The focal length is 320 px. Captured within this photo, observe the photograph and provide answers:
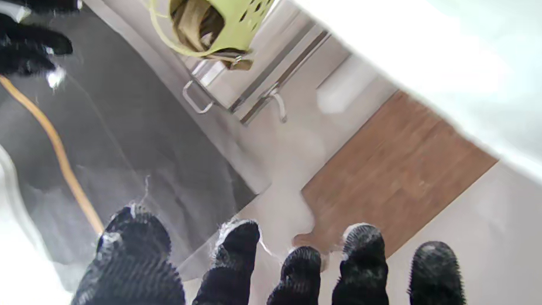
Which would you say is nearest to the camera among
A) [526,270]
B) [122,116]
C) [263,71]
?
[526,270]

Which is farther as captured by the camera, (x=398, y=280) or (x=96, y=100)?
(x=96, y=100)

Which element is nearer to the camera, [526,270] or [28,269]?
[526,270]

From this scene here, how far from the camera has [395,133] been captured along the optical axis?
453 mm

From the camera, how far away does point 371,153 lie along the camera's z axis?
463 mm

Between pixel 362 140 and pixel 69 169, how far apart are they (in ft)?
2.272

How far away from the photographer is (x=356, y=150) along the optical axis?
47.3 cm

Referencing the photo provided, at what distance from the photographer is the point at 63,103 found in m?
0.816

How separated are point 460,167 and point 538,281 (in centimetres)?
15.7

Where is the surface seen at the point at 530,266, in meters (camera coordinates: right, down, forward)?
(0.309, 0.135, 0.369)

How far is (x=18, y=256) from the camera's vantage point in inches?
31.58

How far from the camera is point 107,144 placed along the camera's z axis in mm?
729

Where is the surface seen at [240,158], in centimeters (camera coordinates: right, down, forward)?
(-5.4, 1.3, 56.6)

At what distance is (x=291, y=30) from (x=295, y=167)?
0.789 ft

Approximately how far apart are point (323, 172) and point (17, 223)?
84.2 cm

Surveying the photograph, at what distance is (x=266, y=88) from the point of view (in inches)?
22.44

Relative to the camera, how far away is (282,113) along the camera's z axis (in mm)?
544
